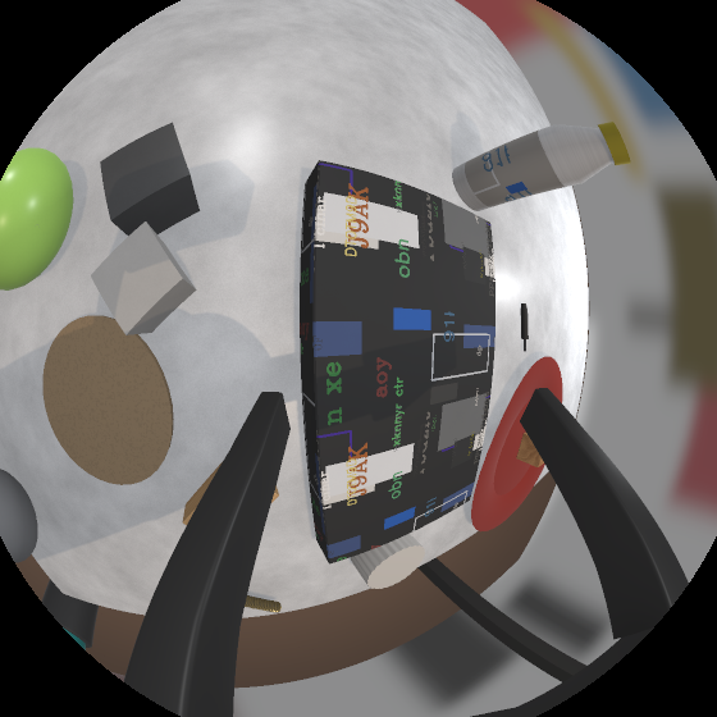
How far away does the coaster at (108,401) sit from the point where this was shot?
About 7.9 cm.
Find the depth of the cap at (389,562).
About 14.3 cm.
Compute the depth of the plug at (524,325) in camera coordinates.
About 22.3 cm.
